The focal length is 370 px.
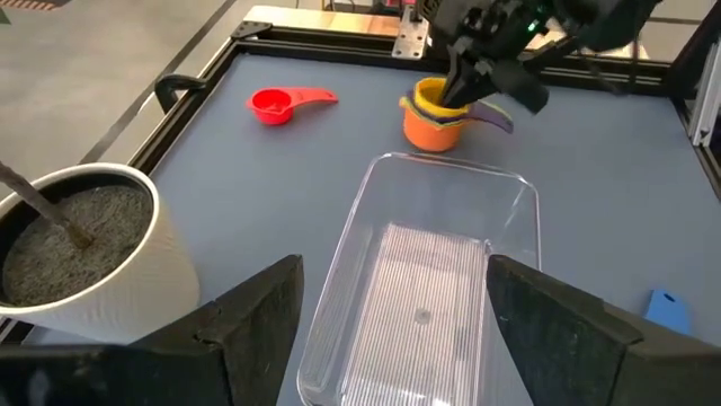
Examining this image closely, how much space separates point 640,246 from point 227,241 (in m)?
0.46

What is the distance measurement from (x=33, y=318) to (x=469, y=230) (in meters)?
0.38

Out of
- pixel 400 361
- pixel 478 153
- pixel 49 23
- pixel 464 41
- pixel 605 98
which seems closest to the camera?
pixel 400 361

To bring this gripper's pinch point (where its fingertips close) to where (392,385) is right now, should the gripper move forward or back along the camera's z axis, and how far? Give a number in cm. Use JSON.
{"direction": "forward", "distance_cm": 20.8}

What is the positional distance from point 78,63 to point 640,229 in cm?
282.6

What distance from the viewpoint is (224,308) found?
0.233 feet

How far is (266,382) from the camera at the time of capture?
0.08 meters

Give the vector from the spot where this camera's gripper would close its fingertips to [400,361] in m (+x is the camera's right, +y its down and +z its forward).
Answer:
(0.023, 0.120, 0.219)

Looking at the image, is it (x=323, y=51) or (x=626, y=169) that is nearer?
(x=626, y=169)

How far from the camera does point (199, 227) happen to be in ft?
1.40

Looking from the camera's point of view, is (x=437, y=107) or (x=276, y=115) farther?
(x=276, y=115)

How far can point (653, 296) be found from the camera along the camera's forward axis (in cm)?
35.6

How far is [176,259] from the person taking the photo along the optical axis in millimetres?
306

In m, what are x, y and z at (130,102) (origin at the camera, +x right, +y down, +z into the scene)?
(-1.249, -0.560, 1.933)

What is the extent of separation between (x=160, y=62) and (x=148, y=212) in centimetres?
229.5

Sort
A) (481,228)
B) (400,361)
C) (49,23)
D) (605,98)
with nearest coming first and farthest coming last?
1. (400,361)
2. (481,228)
3. (605,98)
4. (49,23)

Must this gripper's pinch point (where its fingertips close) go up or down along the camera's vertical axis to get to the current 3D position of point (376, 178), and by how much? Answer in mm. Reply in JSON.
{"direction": "up", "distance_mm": 46}

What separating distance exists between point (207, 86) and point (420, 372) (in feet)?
1.69

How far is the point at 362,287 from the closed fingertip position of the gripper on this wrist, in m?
0.27

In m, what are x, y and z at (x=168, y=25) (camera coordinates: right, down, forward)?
(-1.309, -1.214, 2.422)

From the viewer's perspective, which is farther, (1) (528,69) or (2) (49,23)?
(2) (49,23)

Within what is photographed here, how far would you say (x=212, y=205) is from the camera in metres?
0.45

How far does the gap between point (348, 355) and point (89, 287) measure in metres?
0.21

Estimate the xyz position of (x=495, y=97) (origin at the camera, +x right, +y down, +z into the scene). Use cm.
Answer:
(20.5, -17.1, 56.8)

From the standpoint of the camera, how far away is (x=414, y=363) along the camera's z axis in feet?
1.08

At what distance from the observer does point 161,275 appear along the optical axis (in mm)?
284

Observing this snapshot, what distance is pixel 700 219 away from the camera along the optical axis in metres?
0.42
